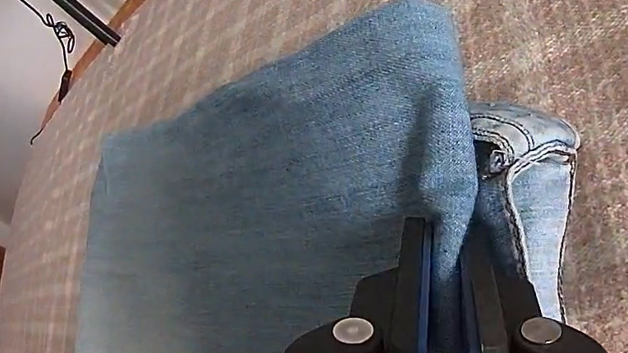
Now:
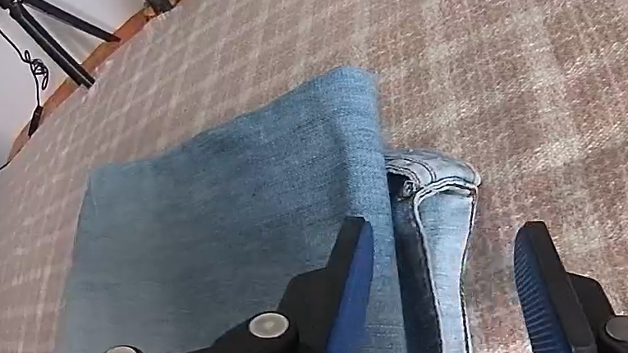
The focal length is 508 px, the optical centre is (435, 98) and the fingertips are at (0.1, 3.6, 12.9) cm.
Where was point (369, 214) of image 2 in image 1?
[446, 198]
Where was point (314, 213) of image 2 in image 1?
[383, 196]
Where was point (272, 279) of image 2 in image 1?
[319, 278]
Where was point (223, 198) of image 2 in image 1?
[250, 171]
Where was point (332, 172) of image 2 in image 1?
[406, 143]
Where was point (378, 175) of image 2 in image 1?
[461, 143]
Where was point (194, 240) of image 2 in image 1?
[211, 223]
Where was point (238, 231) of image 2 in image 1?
[271, 214]
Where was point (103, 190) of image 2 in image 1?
[116, 161]
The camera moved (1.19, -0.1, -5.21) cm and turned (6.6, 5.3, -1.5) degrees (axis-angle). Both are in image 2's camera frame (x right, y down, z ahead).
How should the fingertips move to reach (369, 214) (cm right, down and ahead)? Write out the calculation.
Match in image 1: (446, 198)
Lens distortion: small
Without the rotation = (446, 198) rotated by (-6.6, -5.3, 1.5) degrees = (395, 260)
Parallax in y = 260 − 214 = 46 px
Pixels from centre = 260 − 98 = 162 px
Depth = (focal length × move down − pixels from centre × move ahead) / parallax = (508 × (-0.1) − 162 × (-5.21)) / 46 = (-50.8 − (-844.02)) / 46 = 793.22 / 46 = 17.2 cm
Right of the camera = (x − centre x) × depth / focal length = (369 − 435) × 17.2 / 508 = -2.2 cm
Down from the camera = (y − centre y) × depth / focal length = (214 − 98) × 17.2 / 508 = 3.9 cm
From the fingertips = (right, down, depth) − fingertips = (-2.2, 3.9, 17.2) − (0.1, 3.6, 12.9) = (-2.3, 0.3, 4.3) cm
Between the fingers? no
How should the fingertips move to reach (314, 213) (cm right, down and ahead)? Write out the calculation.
Match in image 1: (383, 196)
Lens distortion: small
Without the rotation = (383, 196) rotated by (-6.6, -5.3, 1.5) degrees = (329, 258)
Parallax in y = 258 − 213 = 45 px
Pixels from centre = 258 − 98 = 160 px
Depth = (focal length × move down − pixels from centre × move ahead) / parallax = (508 × (-0.1) − 160 × (-5.21)) / 45 = (-50.8 − (-833.6)) / 45 = 782.8 / 45 = 17.4 cm
Right of the camera ≈ -4.3 cm
Down from the camera ≈ 4.1 cm
From the fingertips = (right, down, depth) − fingertips = (-4.3, 4.1, 17.4) − (0.1, 3.6, 12.9) = (-4.4, 0.5, 4.5) cm
Between the fingers? no
